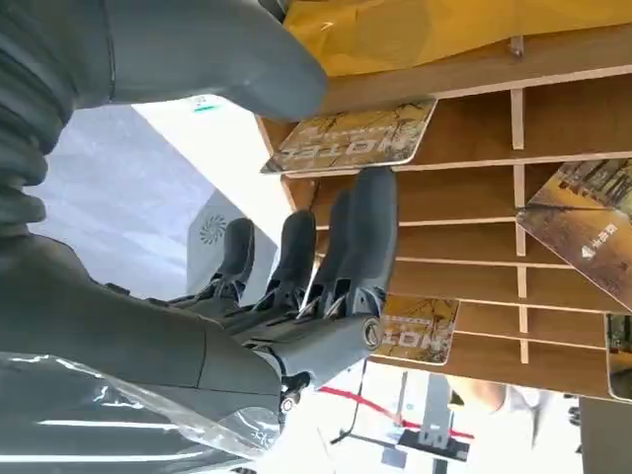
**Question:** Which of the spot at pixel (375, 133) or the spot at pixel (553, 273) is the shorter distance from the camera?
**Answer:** The spot at pixel (375, 133) is in front.

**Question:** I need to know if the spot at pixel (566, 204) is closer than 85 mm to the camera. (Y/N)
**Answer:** N.

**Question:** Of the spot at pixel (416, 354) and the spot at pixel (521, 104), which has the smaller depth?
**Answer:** Closer: the spot at pixel (521, 104)

